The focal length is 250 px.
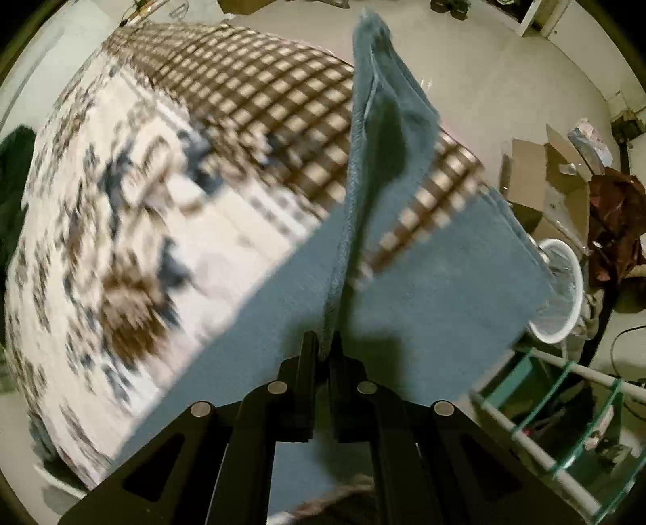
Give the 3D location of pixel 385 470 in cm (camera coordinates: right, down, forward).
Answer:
(1.3, 4.1, 4.1)

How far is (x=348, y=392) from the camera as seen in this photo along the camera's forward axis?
72 mm

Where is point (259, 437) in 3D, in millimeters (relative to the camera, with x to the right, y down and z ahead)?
(-16, 39, 50)

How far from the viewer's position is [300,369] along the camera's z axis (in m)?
0.081

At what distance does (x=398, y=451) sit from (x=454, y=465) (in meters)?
0.015

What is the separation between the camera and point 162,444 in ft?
0.146

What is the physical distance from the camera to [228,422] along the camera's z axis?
0.059m

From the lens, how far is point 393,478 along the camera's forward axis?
0.038m

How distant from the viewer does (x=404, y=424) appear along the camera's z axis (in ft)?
0.176

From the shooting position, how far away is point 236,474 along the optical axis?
1.50 inches

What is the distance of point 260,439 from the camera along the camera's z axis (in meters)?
0.049

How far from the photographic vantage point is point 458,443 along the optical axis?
46 millimetres

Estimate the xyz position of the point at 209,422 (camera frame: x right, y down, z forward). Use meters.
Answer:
(-0.032, 0.040, 0.055)
